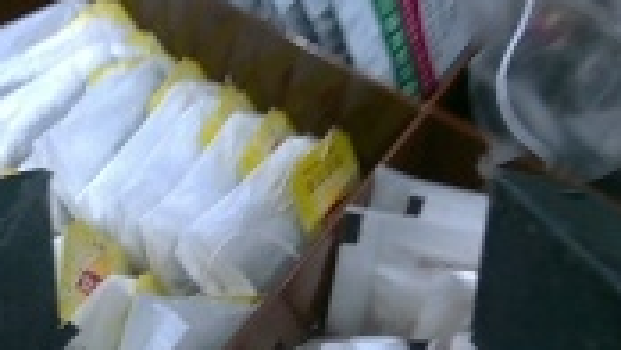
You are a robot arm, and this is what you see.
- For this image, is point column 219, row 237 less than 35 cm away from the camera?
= yes
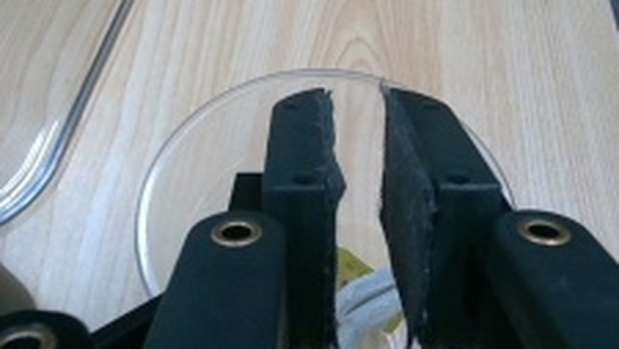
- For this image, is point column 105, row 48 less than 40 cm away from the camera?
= yes
